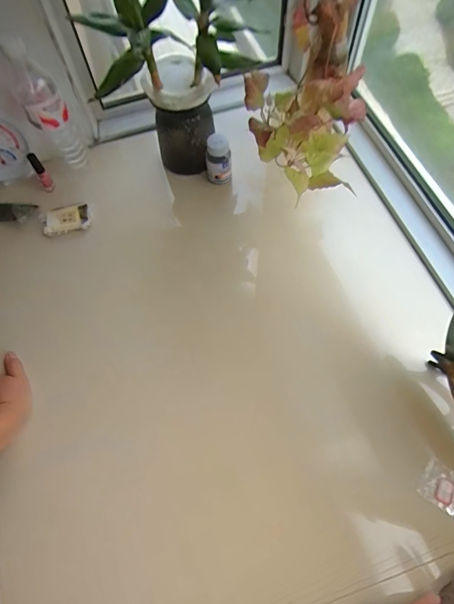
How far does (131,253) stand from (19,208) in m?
0.262

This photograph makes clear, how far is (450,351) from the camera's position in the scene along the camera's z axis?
1.528 ft

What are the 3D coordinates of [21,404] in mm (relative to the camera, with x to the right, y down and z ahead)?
(-269, 133, 486)

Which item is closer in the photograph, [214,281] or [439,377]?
[439,377]

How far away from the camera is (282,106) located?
512mm

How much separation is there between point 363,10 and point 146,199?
0.517m

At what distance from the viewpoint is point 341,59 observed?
560mm

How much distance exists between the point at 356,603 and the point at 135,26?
0.743 meters

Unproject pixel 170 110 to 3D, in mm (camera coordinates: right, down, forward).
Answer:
(-89, -299, 581)

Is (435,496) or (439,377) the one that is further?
(439,377)

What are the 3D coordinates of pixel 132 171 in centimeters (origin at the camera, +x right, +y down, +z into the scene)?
(-19.3, -26.8, 75.9)

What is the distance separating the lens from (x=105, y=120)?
2.443ft

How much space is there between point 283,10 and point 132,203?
1.528 feet

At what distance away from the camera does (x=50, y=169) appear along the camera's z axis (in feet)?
2.341

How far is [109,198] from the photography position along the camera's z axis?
2.525 ft

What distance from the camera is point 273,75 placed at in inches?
31.00

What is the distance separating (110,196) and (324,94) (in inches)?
18.50

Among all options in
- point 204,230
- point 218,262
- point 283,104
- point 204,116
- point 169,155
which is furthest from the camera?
point 218,262

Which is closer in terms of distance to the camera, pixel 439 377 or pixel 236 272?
pixel 439 377

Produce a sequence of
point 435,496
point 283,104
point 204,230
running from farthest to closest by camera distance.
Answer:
point 204,230
point 283,104
point 435,496

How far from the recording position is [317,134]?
58.3 centimetres

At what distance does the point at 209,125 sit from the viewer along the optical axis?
2.056 feet

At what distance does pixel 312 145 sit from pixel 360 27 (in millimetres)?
264
